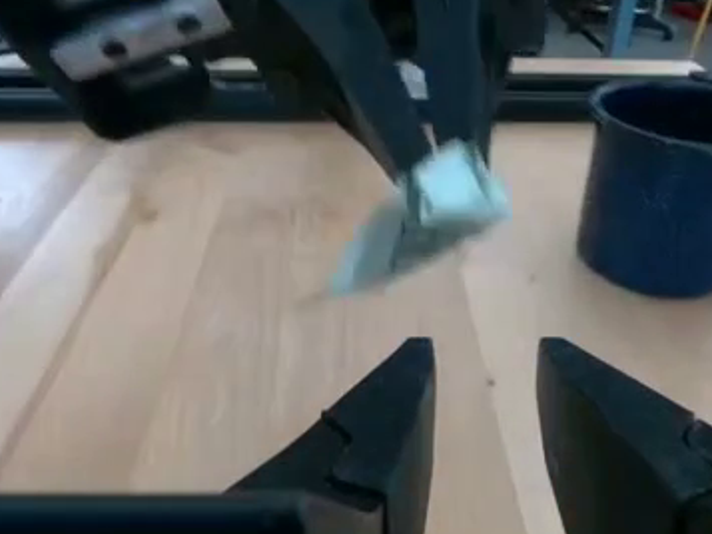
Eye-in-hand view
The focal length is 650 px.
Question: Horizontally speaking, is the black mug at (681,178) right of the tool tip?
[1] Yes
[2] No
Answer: 1

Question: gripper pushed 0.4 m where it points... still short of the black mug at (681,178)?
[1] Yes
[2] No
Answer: 2

